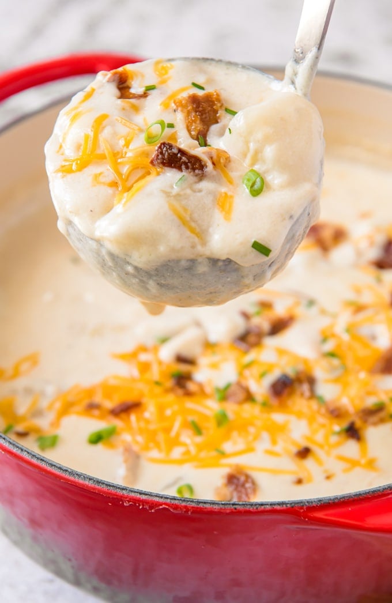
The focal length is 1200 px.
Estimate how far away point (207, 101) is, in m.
0.426
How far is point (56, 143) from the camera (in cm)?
42.8
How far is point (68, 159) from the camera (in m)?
0.416
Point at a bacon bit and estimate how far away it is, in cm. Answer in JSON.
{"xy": [177, 159], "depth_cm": 40.2}
